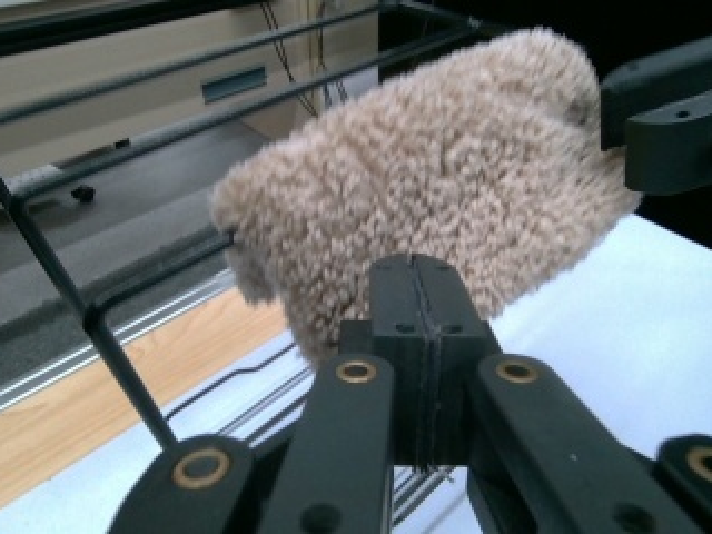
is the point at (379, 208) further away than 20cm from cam no
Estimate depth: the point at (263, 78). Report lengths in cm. 145.5cm
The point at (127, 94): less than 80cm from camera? no
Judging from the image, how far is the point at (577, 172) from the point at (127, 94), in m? 1.311m
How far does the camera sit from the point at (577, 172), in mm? 151mm
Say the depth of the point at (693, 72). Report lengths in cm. 13.3cm
